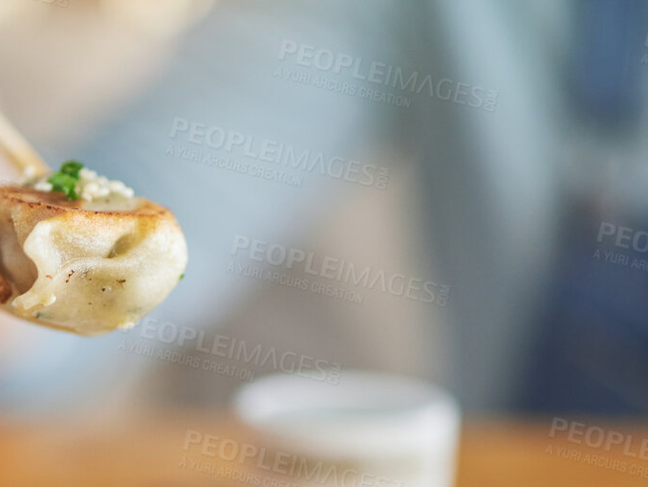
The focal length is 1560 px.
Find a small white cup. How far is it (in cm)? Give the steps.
Pixel: (352, 442)
Edge pixels: (248, 430), (456, 454)
Apparent span = √((456 - 248)² + (454 - 430)²) = 209 px
Physical span ≈ 6.8 cm
Depth = focal length × physical span / apparent span = 1560 × 6.8 / 209 = 50.8 cm
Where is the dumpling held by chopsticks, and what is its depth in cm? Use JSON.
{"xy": [72, 249], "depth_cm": 37.3}
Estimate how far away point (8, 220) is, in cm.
37.7
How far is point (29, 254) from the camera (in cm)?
36.9
